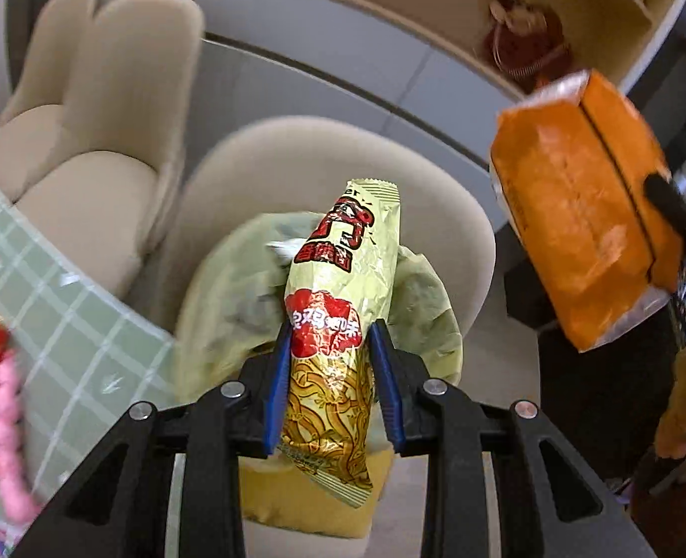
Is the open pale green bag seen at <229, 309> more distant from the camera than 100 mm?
yes

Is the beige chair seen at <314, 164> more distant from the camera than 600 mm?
no

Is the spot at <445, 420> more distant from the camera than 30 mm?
yes

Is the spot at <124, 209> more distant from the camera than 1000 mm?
no

